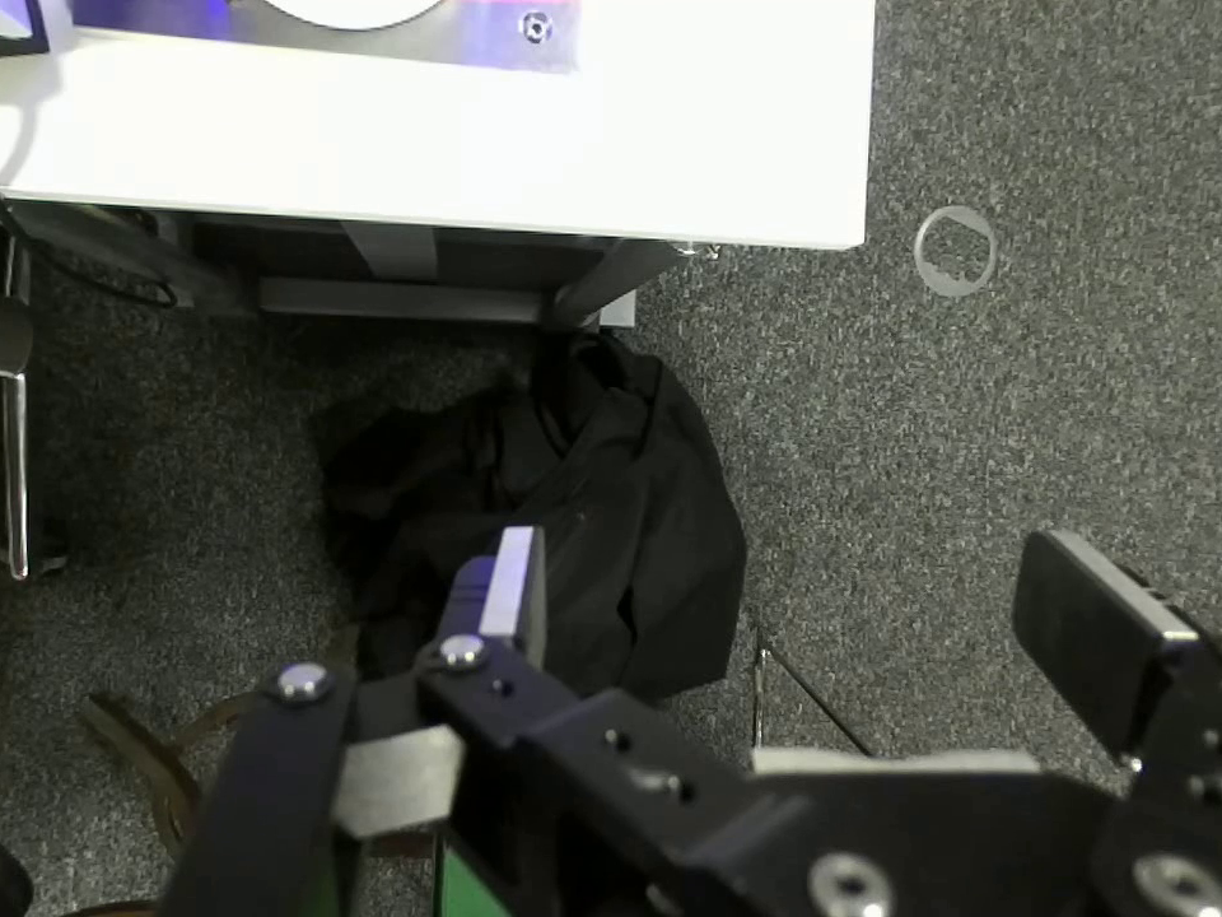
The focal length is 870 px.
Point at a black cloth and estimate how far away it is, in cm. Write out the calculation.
Location: (575, 456)
Opposite edges: (354, 579), (725, 491)
Size in pixels = √((725 - 354)² + (579 - 491)²) = 381 px
Physical size ≈ 52.1 cm
Distance from the camera = focal length × physical size / size in pixels = 870 × 52.1 / 381 = 119.0 cm
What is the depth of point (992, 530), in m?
1.40
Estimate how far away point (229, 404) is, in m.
1.18
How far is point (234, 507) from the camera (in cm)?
119.0
